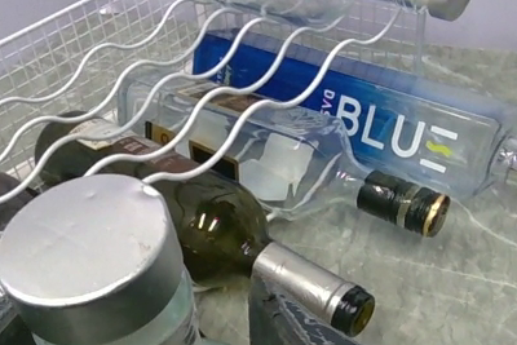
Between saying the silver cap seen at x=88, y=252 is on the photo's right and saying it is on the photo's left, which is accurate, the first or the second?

the second

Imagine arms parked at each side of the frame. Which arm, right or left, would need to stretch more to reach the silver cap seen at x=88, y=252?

right

